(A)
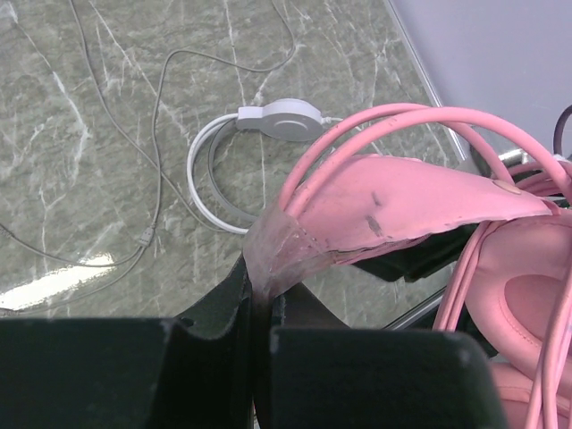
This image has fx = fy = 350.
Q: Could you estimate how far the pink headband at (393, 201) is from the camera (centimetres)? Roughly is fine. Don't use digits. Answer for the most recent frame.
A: Eleven centimetres.
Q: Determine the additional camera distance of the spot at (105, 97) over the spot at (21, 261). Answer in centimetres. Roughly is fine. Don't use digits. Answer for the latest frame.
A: Seven centimetres.
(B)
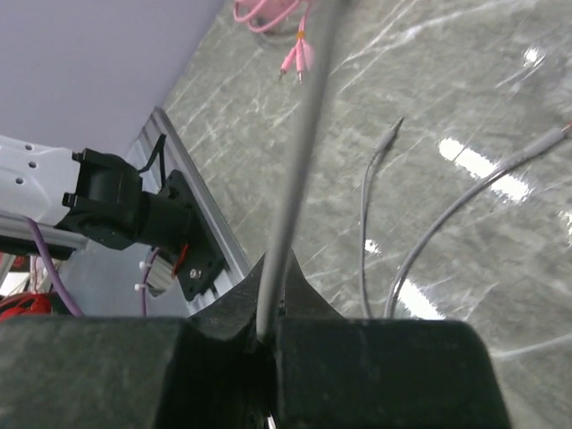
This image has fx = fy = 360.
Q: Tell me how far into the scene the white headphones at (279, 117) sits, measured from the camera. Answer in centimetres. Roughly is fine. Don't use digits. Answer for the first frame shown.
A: Fifty centimetres.
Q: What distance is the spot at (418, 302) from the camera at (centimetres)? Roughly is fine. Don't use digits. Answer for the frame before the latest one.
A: Sixty-one centimetres.
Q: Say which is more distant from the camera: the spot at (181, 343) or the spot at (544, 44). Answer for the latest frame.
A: The spot at (544, 44).
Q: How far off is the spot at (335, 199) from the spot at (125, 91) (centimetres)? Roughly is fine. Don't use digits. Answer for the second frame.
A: Forty-eight centimetres.
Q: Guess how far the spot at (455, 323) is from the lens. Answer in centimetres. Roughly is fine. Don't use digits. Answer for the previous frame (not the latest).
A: Seventeen centimetres.
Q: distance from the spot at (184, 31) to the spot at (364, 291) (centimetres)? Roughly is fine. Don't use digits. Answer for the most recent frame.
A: Fifty-four centimetres.
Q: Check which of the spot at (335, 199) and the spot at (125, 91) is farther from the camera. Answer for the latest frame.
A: The spot at (125, 91).
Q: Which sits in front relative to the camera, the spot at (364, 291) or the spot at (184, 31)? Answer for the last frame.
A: The spot at (364, 291).
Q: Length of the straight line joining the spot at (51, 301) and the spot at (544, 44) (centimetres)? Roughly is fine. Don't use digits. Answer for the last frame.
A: Seventy-seven centimetres.
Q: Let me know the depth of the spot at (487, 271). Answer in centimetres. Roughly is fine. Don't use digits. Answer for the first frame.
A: Seventeen centimetres.
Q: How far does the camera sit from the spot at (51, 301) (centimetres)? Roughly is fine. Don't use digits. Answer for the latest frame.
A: Sixty-four centimetres.
